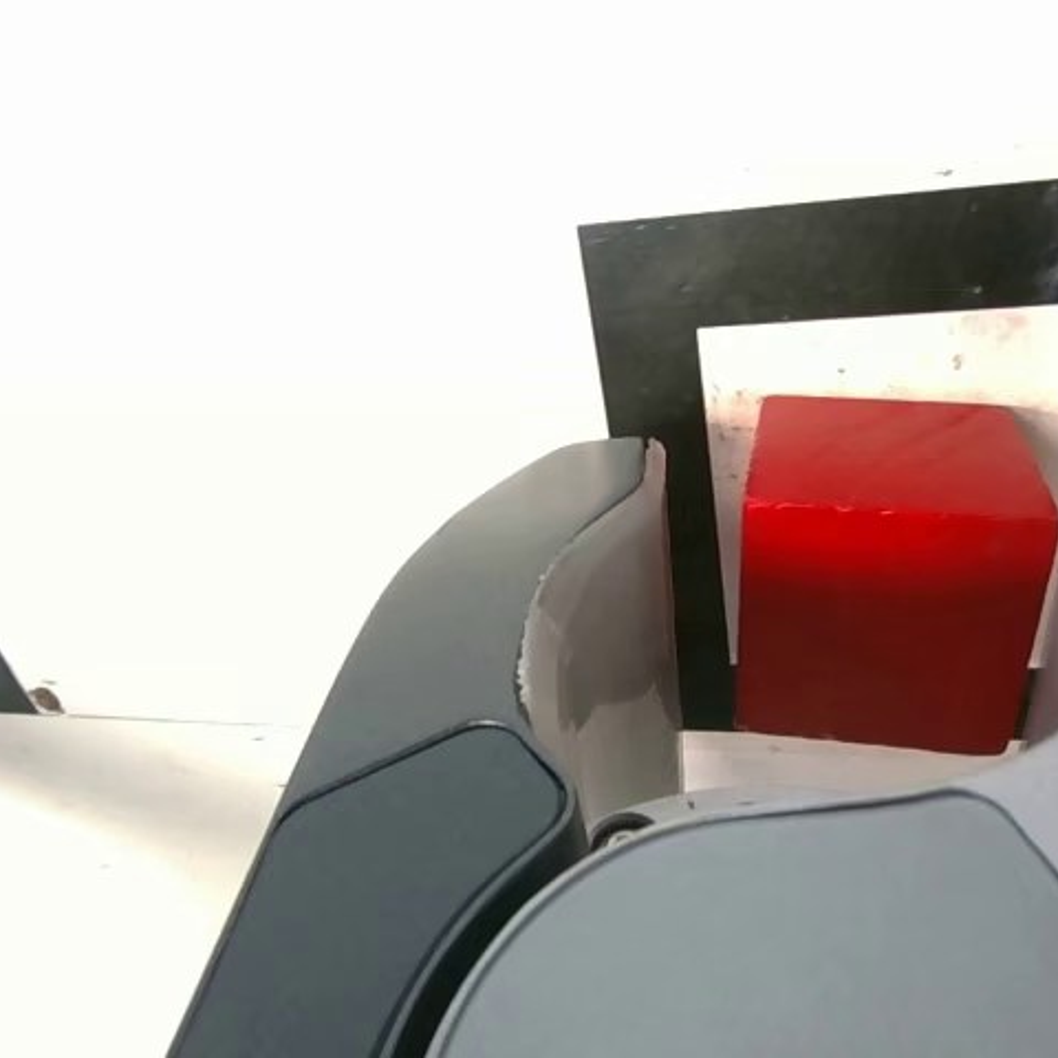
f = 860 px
Query: Pushing it toward the image centre, which direction does the red cube at pixel column 898, row 545 go: left or right?
[1] left
[2] right
Result: 1
Query: Is a leftward sweep from the image centre the one that risks meeting the red cube at pixel column 898, row 545?
[1] yes
[2] no
Result: 2
